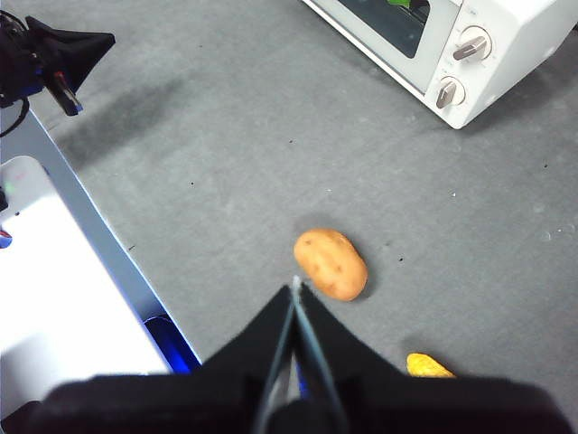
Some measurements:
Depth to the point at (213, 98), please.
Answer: About 58.2cm.
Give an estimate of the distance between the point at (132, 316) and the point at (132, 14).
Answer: About 47.0cm.
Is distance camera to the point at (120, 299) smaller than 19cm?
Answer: Nope.
